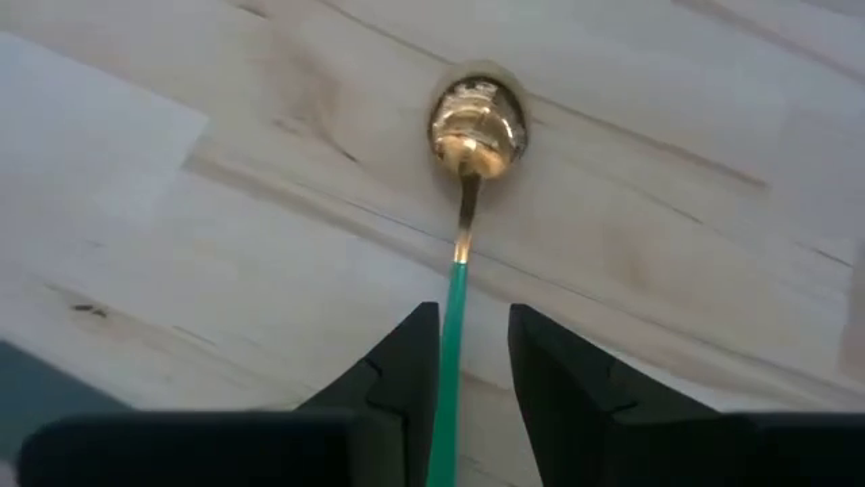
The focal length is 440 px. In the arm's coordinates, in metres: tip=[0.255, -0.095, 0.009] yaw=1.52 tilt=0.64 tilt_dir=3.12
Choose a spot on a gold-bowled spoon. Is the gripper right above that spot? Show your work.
Gold-bowled spoon: at (473, 137)
Going straight down, the gripper lands at: (468, 328)
Gap right in the picture ≈ 0.002 m
Gap up in the picture ≈ 0.058 m
Picture right, in the arm's axes = (cos(yaw), sin(yaw)) = (cos(1.52), sin(1.52)) = (0.051, 0.999)
Picture up, in the arm's axes = (-sin(yaw), cos(yaw)) = (-0.999, 0.051)
Move = gap right × picture right + gap up × picture up = 0.002 × (0.051, 0.999) + 0.058 × (-0.999, 0.051) = (-0.058, 0.005) m
Target = tip + move = (0.255, -0.095) + (-0.058, 0.005) = (0.197, -0.090) m
Distance to move = √((-0.058)² + 0.005²) = 0.058 m
Lined up (within 0.02 m)? 0.058 ≥ 0.02, so no
